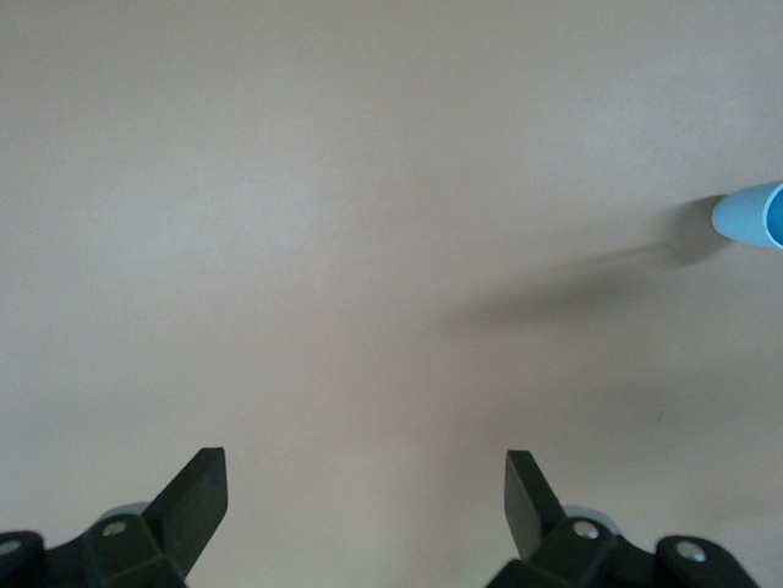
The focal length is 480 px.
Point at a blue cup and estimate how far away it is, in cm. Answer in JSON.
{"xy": [749, 214], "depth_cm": 51.6}
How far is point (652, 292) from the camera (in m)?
0.608
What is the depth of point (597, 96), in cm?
57.0
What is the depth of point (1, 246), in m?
0.599
